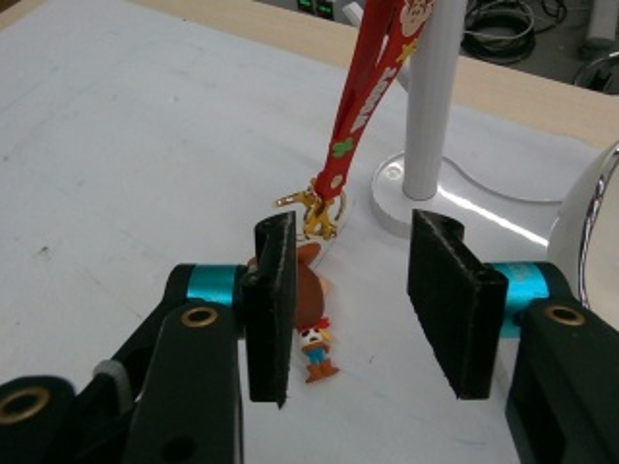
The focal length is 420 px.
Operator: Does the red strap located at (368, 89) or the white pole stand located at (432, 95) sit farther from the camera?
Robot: The white pole stand sits farther back.
